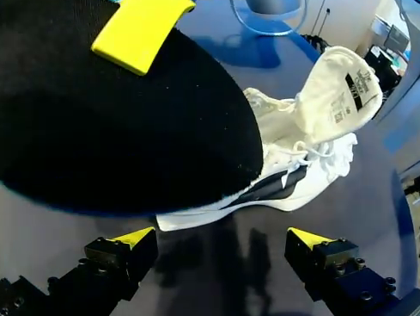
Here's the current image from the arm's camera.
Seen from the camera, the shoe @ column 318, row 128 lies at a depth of 14.6cm.
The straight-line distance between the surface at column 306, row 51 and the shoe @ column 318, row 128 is 40.5cm.
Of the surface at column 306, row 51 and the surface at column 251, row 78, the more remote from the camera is the surface at column 306, row 51.
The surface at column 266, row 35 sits 42.0cm from the camera.
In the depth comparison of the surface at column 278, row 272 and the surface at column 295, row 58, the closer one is the surface at column 278, row 272.
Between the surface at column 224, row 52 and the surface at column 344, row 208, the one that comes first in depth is the surface at column 344, row 208.
